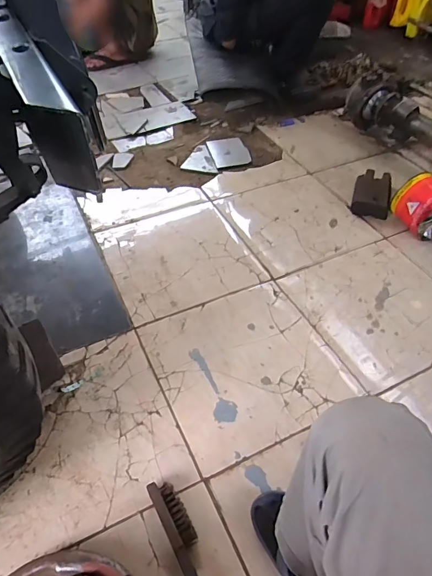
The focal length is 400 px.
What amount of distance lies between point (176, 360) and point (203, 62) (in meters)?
1.319

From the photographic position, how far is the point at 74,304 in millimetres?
1071

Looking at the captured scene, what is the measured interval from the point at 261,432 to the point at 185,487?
0.610 ft

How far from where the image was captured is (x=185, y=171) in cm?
151.8

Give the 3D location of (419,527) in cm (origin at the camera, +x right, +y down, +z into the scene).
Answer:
(16.1, 19.0, 31.3)

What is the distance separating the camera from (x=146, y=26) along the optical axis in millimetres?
1977

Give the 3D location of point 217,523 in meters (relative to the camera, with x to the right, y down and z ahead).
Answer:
(0.003, 0.422, 0.706)

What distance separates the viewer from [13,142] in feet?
2.106

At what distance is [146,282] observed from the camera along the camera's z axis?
112.0 cm

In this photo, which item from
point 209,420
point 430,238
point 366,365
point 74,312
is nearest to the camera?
point 209,420

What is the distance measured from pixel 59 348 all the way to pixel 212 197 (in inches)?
28.50

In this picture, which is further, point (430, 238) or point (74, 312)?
point (430, 238)

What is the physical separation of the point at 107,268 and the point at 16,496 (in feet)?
2.018

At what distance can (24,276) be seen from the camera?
112.4 centimetres

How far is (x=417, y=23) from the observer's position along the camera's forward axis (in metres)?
2.152

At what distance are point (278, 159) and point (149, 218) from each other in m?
0.588

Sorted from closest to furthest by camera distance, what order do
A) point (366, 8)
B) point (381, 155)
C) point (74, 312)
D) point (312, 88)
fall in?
point (74, 312)
point (381, 155)
point (312, 88)
point (366, 8)

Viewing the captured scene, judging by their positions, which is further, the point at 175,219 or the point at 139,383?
the point at 175,219

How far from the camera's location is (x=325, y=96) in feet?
5.755

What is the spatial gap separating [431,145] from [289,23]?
0.784m

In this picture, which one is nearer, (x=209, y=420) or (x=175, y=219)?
(x=209, y=420)

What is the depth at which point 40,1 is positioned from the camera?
0.637 meters

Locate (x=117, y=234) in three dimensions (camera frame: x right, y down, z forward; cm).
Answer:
(-30.9, -16.7, 126.5)
